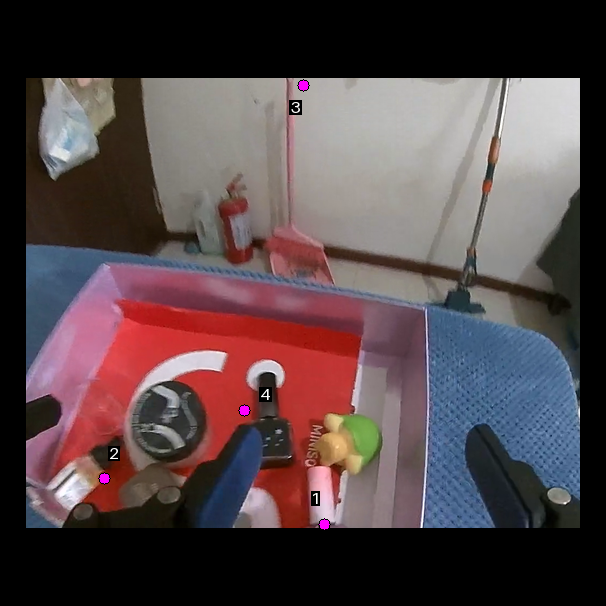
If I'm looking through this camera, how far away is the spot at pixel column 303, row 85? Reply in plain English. The picture puts the spot at pixel column 303, row 85 at a depth of 1.003 meters.
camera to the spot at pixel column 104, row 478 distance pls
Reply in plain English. The spot at pixel column 104, row 478 appears at a camera distance of 0.214 meters.
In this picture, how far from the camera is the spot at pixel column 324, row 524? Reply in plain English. The depth at the spot at pixel column 324, row 524 is 0.181 meters.
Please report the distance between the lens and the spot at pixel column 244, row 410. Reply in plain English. The distance from the camera to the spot at pixel column 244, row 410 is 0.262 meters.
